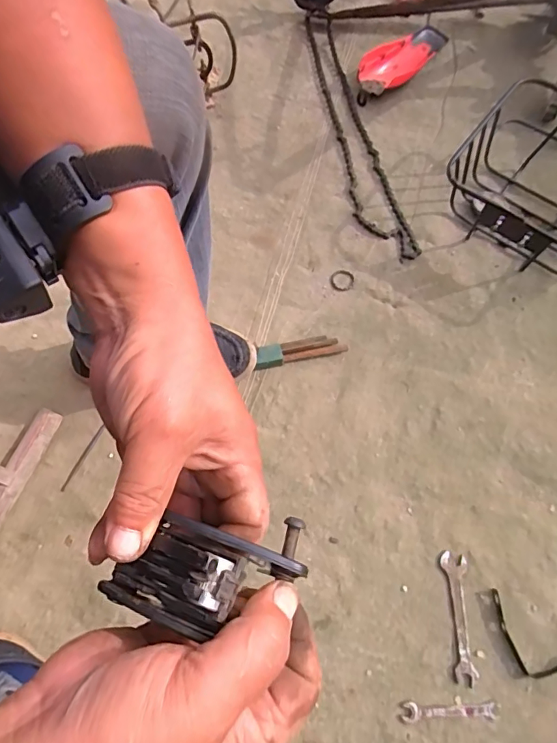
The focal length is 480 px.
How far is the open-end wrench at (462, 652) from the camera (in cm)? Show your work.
Opposite edges: (450, 551), (469, 688)
Physical span across the view ≈ 17.7 cm
Apparent span = sqrt((469 - 450)^2 + (688 - 551)^2) = 138 px
Depth = focal length * physical span / apparent span = 480 * 17.7 / 138 = 61.6 cm
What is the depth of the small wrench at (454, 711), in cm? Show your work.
Opposite edges: (397, 712), (496, 712)
Physical span across the view ≈ 12.0 cm
Apparent span = 496 - 397 = 99 px
Depth = focal length * physical span / apparent span = 480 * 12.0 / 99 = 58.2 cm
